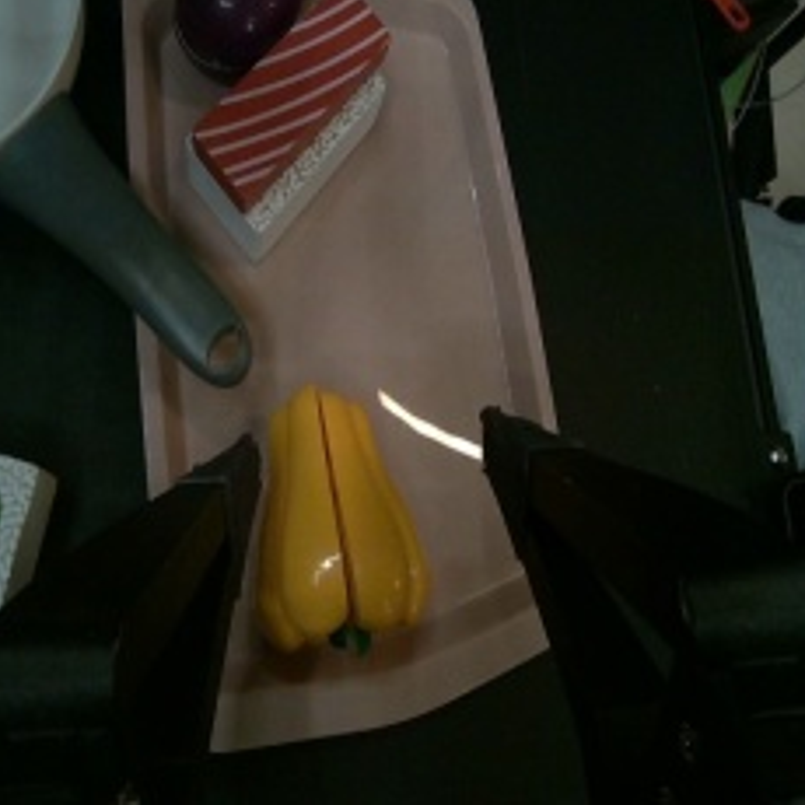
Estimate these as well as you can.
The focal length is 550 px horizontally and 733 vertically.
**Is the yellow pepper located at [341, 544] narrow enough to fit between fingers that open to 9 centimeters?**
Yes.

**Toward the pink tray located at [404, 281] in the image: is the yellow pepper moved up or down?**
Up.

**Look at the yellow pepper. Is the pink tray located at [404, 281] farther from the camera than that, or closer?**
Farther.

